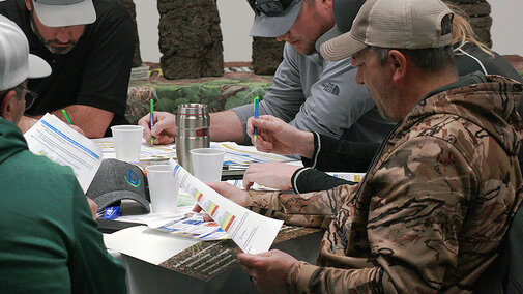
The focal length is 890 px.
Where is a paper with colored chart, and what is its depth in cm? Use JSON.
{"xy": [230, 214], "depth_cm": 171.4}
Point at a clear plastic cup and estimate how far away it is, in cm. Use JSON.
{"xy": [162, 188], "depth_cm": 188.0}
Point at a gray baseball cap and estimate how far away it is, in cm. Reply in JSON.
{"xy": [118, 184], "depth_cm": 190.2}
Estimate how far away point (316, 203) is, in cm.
186.7
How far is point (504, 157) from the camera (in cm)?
152.8
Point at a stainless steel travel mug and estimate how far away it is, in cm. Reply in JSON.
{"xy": [191, 131], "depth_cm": 216.3}
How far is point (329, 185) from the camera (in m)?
1.931
